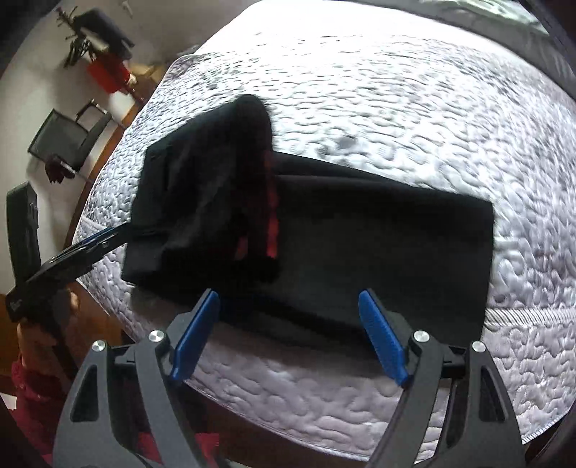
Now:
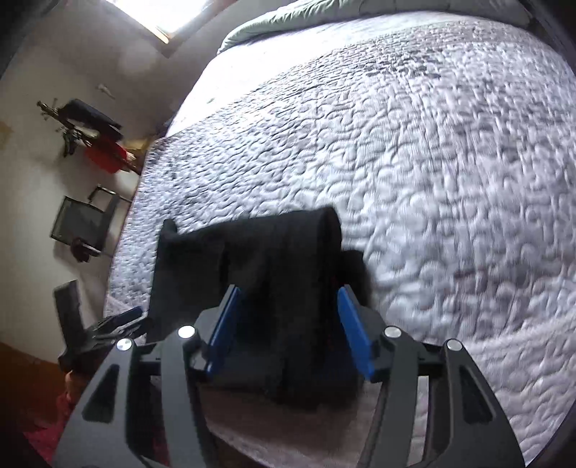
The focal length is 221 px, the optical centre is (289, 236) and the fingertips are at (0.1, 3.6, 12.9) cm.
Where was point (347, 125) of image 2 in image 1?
[454, 103]
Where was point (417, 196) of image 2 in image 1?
[517, 184]
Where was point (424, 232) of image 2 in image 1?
[521, 213]
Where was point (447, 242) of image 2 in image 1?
[532, 226]
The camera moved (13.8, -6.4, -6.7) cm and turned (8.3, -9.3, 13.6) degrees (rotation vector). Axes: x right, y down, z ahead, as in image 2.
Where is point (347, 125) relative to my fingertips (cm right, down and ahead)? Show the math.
Same point in image 1: (454, 103)
Lens distortion: too large to triangulate
Depth by eye ≈ 25.8 cm
Right of the camera ≈ 7.6 cm
Down from the camera ≈ -14.6 cm
Offset = (right, down, depth) − fingertips = (7.6, -14.6, 25.8) − (0.1, 3.6, 12.9) = (7.5, -18.2, 12.9) cm
Between the fingers? no
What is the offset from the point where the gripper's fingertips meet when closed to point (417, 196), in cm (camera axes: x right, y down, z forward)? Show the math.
Same point in image 1: (517, 184)
Lens distortion: too large to triangulate
Depth by eye ≈ 17.8 cm
Right of the camera ≈ 11.8 cm
Down from the camera ≈ -3.7 cm
Offset = (right, down, depth) − fingertips = (11.8, -3.7, 17.8) − (0.1, 3.6, 12.9) = (11.7, -7.3, 4.9) cm
Between the fingers? no
